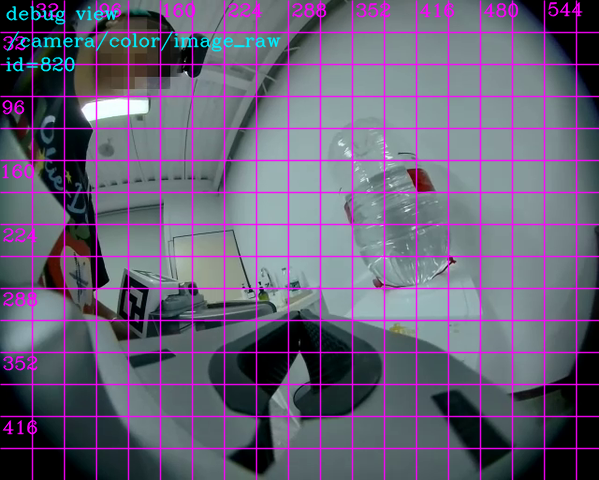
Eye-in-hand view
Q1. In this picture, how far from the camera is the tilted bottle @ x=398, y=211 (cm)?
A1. 26.2 centimeters

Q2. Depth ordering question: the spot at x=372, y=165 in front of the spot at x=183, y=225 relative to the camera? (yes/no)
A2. Yes

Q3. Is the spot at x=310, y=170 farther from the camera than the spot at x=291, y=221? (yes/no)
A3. No

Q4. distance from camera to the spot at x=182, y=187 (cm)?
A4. 173.9 centimeters

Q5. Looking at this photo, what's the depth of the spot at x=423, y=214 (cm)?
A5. 23.7 centimeters

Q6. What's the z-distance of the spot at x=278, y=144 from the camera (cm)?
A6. 100.4 centimeters

